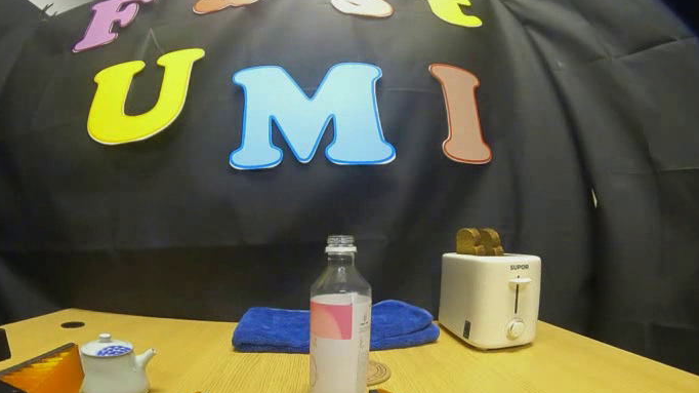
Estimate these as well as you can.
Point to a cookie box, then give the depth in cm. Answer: No cookie box in view
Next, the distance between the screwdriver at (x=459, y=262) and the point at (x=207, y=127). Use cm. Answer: Not in this picture
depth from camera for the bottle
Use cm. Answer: 26.1
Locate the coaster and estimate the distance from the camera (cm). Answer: (x=378, y=374), 35.3 centimeters
